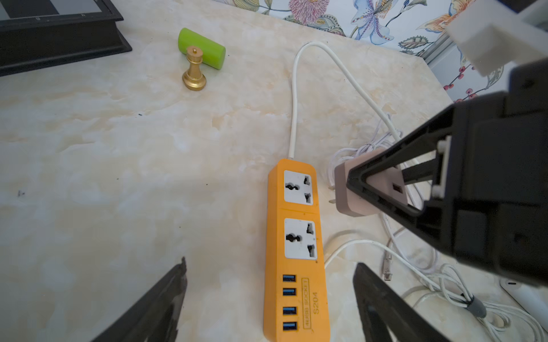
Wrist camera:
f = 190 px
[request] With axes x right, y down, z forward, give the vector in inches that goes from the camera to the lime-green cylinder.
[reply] (-3.0, -5.8, 10.2)
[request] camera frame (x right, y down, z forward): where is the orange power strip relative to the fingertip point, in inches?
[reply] (0.8, 2.5, 2.2)
